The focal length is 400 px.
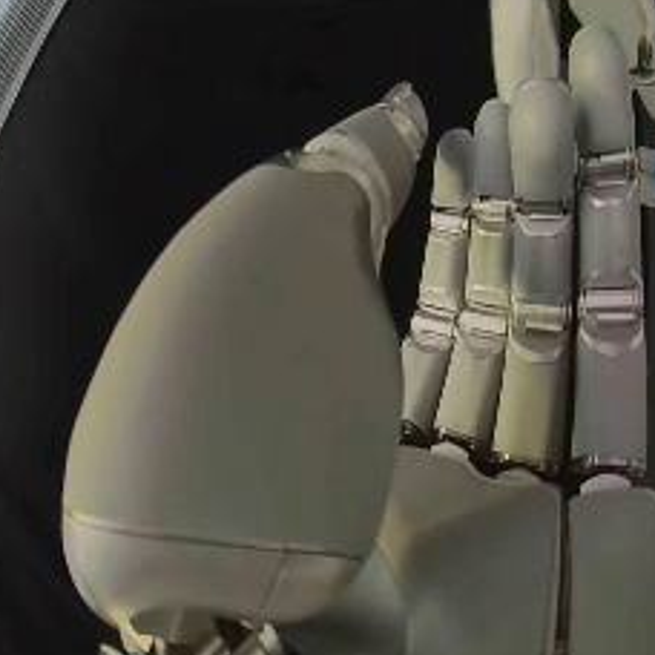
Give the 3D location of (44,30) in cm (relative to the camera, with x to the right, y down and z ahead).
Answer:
(-100.2, -74.9, 98.7)

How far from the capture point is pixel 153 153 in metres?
0.850

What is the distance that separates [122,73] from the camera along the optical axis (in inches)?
36.03

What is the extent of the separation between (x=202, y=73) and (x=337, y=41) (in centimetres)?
34.3

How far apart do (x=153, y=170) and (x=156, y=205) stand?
7.5 centimetres

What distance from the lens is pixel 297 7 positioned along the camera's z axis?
2.591 feet

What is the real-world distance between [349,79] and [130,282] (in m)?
0.592

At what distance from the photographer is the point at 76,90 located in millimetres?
947

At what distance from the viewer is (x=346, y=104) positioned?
727 mm

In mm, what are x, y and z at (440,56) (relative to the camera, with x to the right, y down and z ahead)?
(227, -428, 682)

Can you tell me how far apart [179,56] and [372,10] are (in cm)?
50.6

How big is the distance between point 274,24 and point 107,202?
0.536 m

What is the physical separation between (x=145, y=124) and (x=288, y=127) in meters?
0.398

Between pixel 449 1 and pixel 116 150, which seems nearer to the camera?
pixel 449 1

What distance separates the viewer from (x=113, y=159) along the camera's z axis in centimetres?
87.8

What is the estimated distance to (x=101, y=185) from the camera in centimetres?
87.5

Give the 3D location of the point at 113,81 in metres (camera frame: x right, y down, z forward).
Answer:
(-0.613, -0.516, 0.917)

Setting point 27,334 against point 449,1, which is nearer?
point 449,1

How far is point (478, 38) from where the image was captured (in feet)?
2.156

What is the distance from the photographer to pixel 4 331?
879 mm
